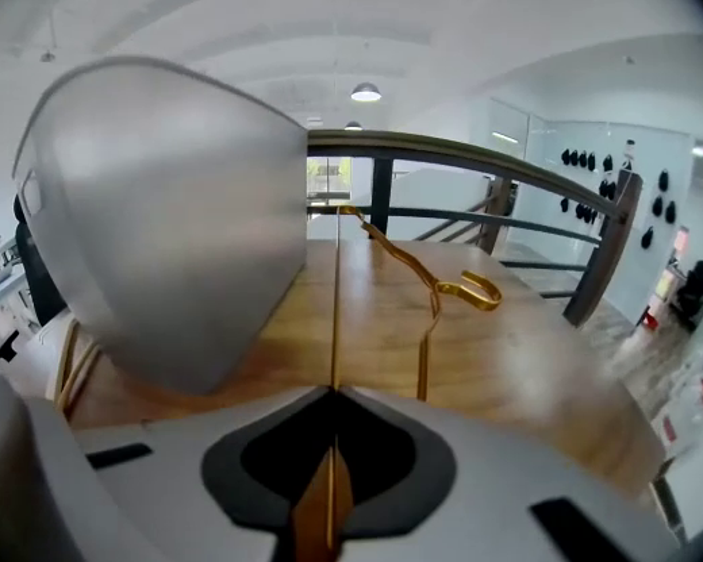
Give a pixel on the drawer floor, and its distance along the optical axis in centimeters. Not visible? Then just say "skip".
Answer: skip
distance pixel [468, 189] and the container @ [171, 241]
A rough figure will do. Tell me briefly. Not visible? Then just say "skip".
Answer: Straight line: 267 centimetres.
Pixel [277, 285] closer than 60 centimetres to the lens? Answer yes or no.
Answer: yes
